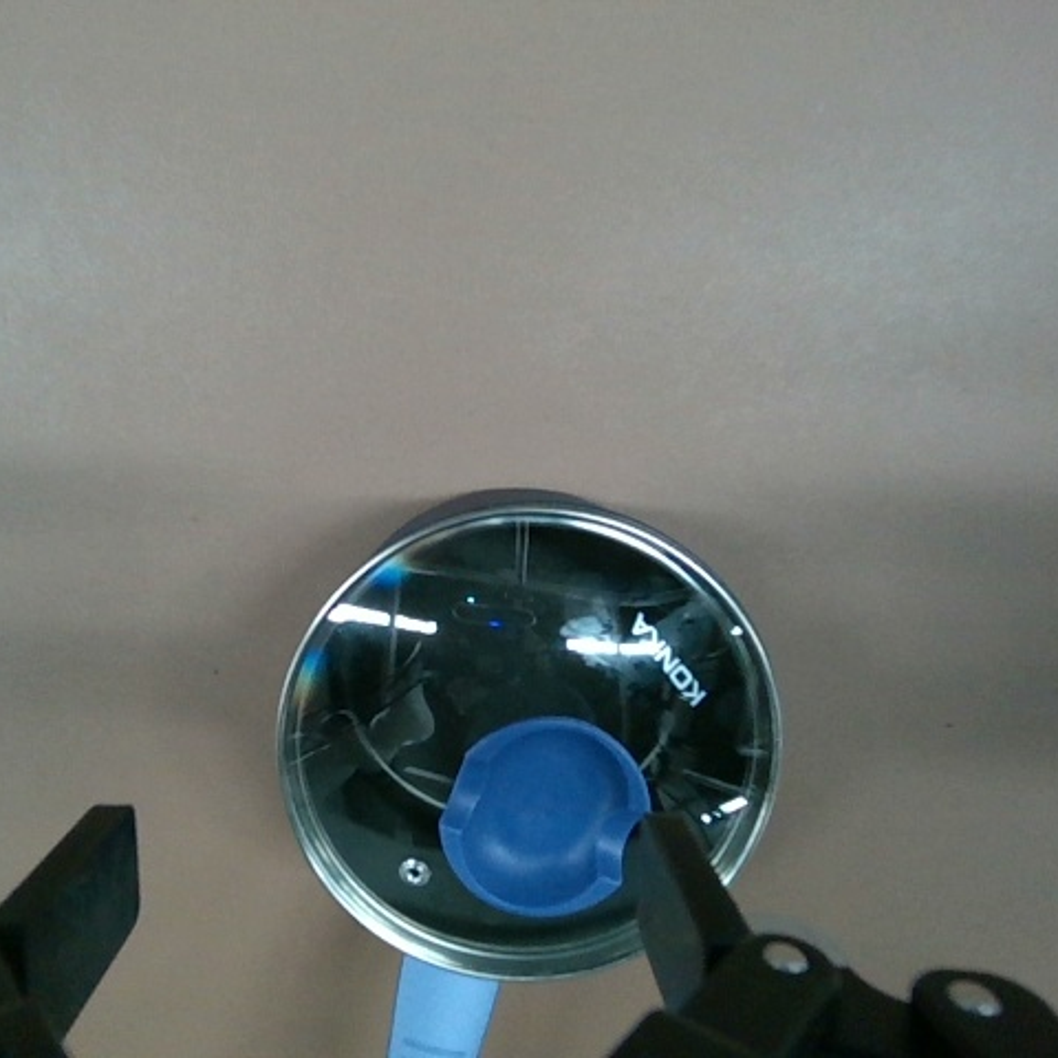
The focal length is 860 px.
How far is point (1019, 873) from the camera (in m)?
0.392
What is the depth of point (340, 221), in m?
0.346
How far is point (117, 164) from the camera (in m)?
0.343
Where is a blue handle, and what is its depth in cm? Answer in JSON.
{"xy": [441, 1026], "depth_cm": 31.5}
